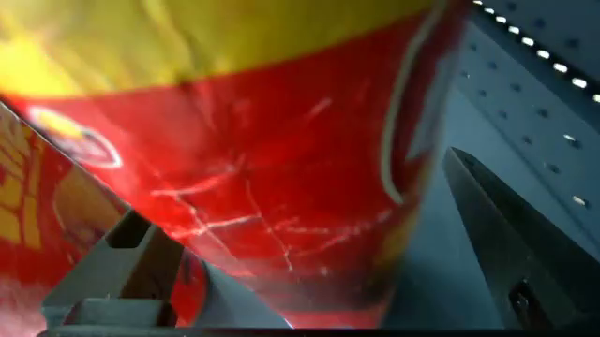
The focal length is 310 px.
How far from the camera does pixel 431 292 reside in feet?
0.56

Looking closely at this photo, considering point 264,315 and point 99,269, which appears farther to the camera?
point 264,315

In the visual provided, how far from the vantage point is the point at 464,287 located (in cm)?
16.8

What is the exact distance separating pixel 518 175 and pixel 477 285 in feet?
0.27

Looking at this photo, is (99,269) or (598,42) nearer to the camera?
(99,269)

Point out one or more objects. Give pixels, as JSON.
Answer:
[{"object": "red chip can", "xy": [300, 140]}]

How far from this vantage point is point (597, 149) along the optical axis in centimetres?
15.5

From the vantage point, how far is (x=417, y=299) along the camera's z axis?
0.17 m

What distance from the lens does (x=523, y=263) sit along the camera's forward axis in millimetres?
75

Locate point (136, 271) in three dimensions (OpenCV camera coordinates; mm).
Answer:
(-39, 25, 73)

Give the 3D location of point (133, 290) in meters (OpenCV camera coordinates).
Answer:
(-0.039, 0.029, 0.072)

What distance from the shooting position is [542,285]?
0.07 m

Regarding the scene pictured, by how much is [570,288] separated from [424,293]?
0.12m

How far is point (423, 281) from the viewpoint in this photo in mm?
173

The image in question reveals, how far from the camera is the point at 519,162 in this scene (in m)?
0.21
